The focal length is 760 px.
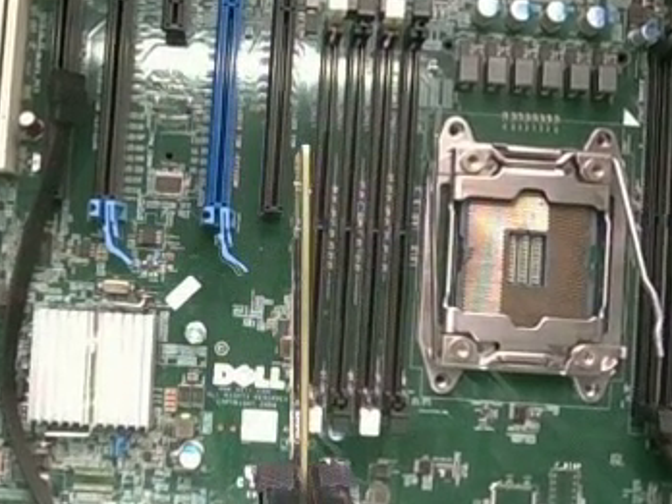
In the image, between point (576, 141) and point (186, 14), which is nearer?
point (186, 14)

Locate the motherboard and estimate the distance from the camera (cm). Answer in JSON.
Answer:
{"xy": [205, 364], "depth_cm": 28.0}

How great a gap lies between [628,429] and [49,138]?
24.1cm

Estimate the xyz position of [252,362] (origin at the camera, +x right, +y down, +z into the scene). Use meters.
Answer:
(-0.032, 0.041, 0.282)

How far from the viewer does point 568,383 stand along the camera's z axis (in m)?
0.297

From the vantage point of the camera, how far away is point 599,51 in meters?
0.303

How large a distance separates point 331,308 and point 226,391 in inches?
1.95

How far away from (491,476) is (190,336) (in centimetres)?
12.4

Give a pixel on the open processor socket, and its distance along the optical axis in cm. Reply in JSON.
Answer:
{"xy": [526, 246], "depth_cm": 29.4}

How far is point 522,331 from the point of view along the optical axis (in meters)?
0.291

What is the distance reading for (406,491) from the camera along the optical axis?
28.8cm

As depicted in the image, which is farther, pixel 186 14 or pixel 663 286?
pixel 663 286

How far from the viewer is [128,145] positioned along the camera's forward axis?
27.9 cm

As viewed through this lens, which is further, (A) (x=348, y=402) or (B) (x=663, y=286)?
(B) (x=663, y=286)

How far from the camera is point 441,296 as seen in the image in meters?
0.289

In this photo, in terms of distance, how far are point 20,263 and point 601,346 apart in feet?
0.711

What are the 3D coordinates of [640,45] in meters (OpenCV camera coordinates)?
(0.114, -0.079, 0.304)

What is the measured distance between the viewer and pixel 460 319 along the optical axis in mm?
288

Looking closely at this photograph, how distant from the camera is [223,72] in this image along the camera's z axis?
0.280 meters

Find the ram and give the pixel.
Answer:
(304,284)
